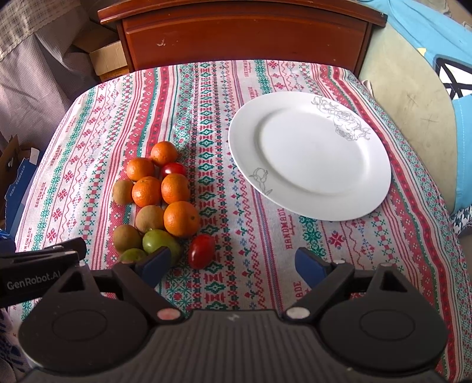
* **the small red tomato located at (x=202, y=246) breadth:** 21 mm
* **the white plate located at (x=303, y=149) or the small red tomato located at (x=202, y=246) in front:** the small red tomato
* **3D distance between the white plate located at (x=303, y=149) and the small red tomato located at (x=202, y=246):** 160 mm
